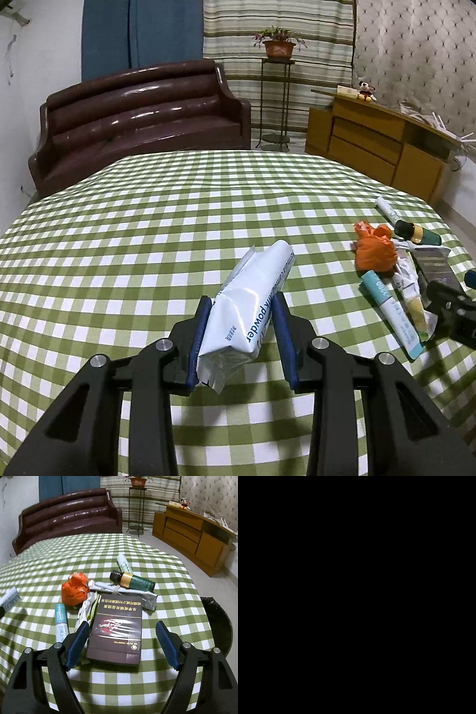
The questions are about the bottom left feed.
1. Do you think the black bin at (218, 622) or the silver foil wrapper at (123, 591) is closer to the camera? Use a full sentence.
Of the black bin at (218, 622) and the silver foil wrapper at (123, 591), the lower depth value goes to the silver foil wrapper.
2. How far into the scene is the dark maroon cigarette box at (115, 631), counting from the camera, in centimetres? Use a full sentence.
Seen from the camera, the dark maroon cigarette box at (115, 631) lies at a depth of 10.4 cm.
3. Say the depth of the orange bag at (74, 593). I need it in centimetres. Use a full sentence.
In this image, the depth of the orange bag at (74, 593) is roughly 13.1 cm.
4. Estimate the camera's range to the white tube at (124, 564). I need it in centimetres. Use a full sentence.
From the viewpoint of this photo, the white tube at (124, 564) is 19.6 cm away.
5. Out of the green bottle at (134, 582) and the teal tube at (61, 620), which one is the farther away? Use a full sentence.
Seen from the camera, of the green bottle at (134, 582) and the teal tube at (61, 620) the further one is the green bottle.
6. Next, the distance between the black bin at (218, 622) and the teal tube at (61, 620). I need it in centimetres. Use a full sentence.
Between the black bin at (218, 622) and the teal tube at (61, 620), the distance is 42.5 cm.
